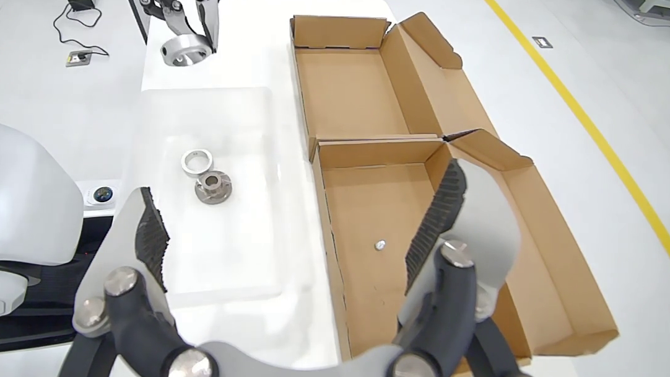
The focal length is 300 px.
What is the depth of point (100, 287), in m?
0.082
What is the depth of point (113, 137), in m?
1.349
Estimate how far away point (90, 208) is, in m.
0.763
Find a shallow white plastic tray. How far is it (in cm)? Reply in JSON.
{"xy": [231, 250], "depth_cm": 42.5}
